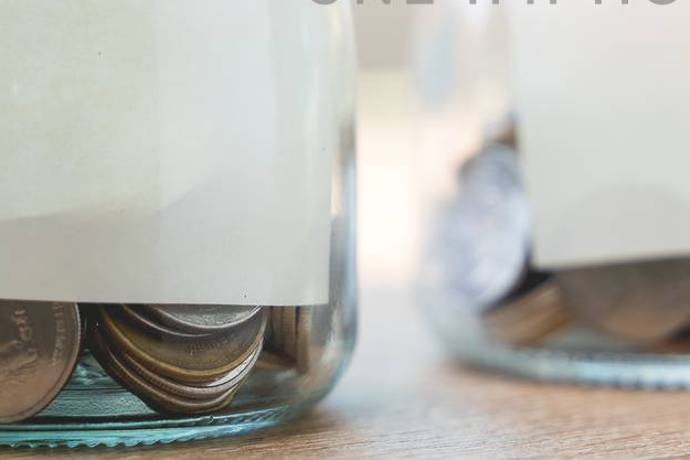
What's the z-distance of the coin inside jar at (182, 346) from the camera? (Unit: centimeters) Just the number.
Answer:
39.7
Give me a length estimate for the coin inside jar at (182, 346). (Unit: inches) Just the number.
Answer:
0.8
